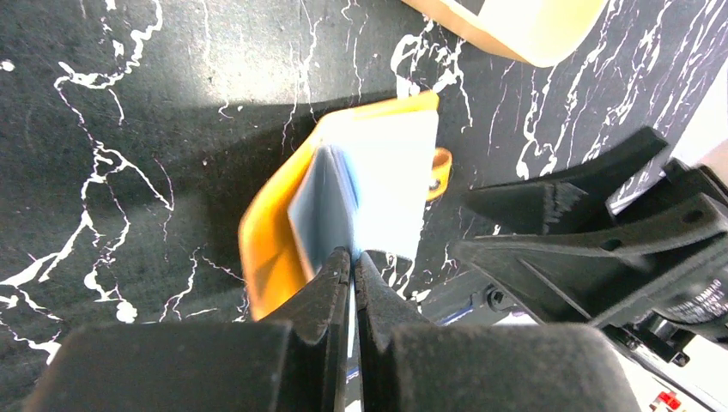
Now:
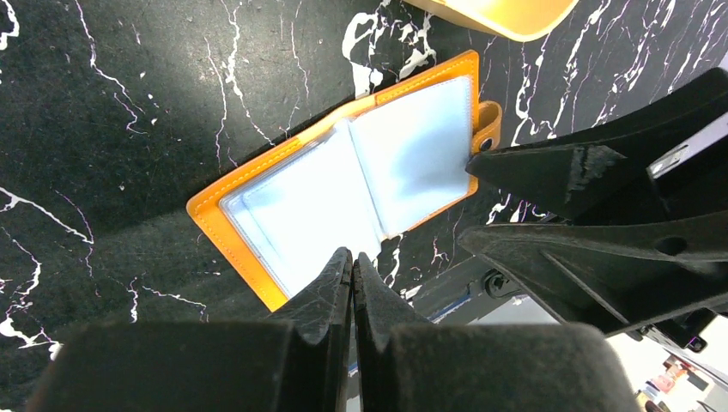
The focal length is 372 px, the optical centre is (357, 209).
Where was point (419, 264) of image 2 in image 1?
[431, 268]
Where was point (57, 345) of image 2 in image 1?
[124, 303]
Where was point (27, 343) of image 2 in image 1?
[102, 297]
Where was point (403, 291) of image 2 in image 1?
[414, 293]
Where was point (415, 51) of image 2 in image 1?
[447, 71]
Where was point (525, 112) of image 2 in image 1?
[532, 134]
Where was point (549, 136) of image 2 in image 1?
[550, 158]
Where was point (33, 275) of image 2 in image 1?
[121, 233]
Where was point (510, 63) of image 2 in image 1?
[522, 89]
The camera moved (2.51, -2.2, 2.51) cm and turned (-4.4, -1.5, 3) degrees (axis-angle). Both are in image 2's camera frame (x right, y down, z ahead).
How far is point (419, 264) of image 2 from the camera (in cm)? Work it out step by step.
Match in image 1: (431, 268)
Lens distortion: small
Corrected for the turn = (431, 268) rotated by (4.4, 1.5, -3) degrees = (443, 235)
Parallax in y = 235 - 264 = -29 px
Pixels from centre = 235 - 209 = 26 px
Depth = (focal length * move down - pixels from centre * move ahead) / parallax = (372 * (-2.2) - 26 * 2.51) / (-29) = (-818.4 - 65.26) / (-29) = -883.66 / (-29) = 30.5 cm
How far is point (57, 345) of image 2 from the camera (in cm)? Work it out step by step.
Match in image 1: (124, 303)
Lens distortion: small
Corrected for the turn = (124, 303) rotated by (4.4, 1.5, -3) degrees = (145, 283)
Parallax in x = 145 - 57 = 88 px
Pixels from centre = 145 - 357 = -212 px
Depth = (focal length * move right - pixels from centre * move ahead) / parallax = (372 * 2.51 - (-212) * 2.51) / 88 = (933.72 - (-532.12)) / 88 = 1465.84 / 88 = 16.7 cm
